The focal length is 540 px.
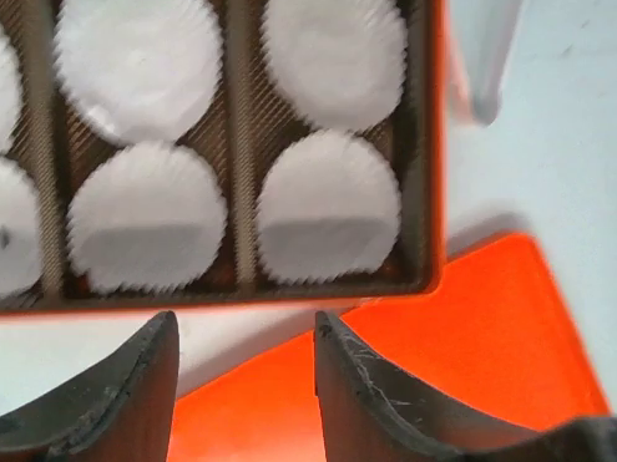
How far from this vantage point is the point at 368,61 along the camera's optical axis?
0.33 meters

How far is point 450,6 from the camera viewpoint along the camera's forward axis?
347 mm

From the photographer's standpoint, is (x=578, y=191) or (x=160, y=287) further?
(x=578, y=191)

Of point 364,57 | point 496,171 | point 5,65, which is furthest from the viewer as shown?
point 496,171

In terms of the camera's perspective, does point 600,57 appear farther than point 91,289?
Yes

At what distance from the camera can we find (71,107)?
0.960ft

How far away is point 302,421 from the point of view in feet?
1.13

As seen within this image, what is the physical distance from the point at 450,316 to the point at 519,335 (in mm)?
52

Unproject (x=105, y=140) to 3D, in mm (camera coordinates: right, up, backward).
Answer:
(-118, 53, -303)

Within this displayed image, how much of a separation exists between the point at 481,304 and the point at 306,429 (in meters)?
0.14

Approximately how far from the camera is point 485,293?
1.202 ft

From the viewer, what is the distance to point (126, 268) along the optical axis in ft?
0.98

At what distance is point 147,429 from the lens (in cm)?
9.9

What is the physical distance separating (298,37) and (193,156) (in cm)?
9.1

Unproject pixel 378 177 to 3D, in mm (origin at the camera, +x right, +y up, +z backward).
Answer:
(41, 32, -333)

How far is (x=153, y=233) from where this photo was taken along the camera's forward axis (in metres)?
0.30

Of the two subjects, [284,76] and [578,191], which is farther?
[578,191]

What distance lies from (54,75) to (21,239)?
0.10 m

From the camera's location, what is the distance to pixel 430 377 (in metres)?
0.36

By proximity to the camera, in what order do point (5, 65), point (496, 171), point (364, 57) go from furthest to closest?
point (496, 171)
point (364, 57)
point (5, 65)

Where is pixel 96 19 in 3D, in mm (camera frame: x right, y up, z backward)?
(-117, 117, -289)

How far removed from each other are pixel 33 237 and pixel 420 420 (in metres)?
0.28

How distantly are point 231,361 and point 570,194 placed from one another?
249mm
